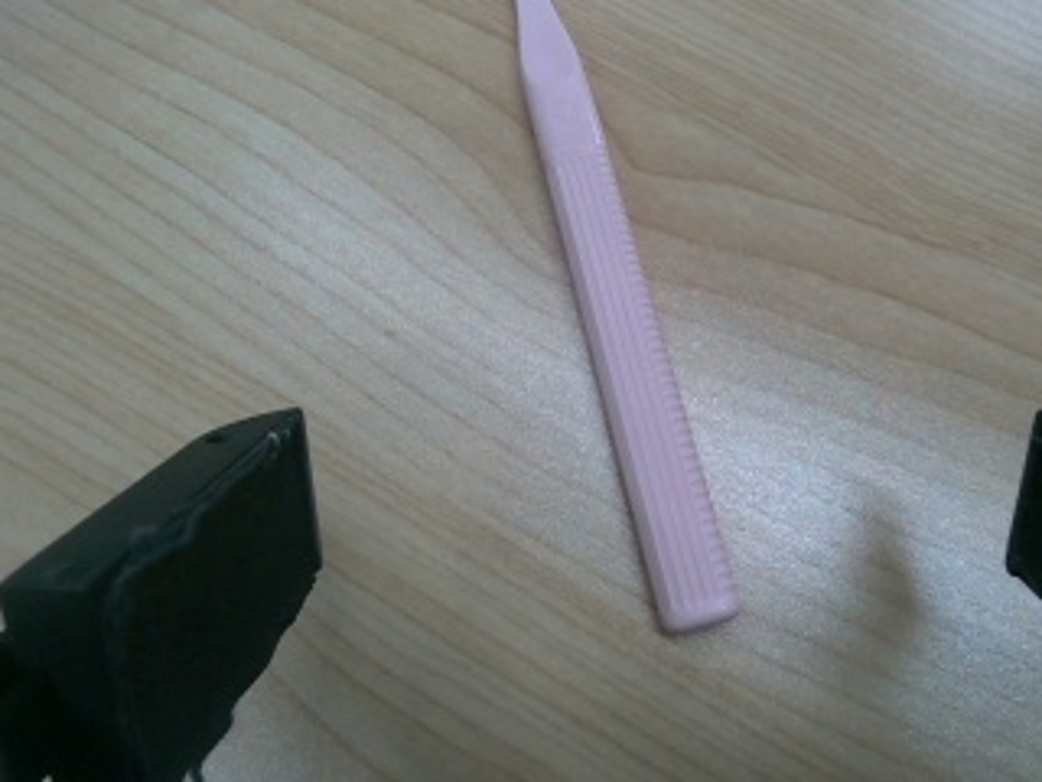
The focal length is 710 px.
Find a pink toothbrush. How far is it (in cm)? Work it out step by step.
Pixel: (662, 480)
Endpoints: (584, 321), (653, 303)
Span in pixels = sqrt((653 - 584)**2 + (321 - 303)**2) = 71 px
True span ~ 1.2 cm
Depth = focal length * true span / span in pixels = 710 * 1.2 / 71 = 12.0 cm
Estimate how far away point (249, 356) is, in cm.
12.9
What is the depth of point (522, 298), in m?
0.132
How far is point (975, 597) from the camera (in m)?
0.114
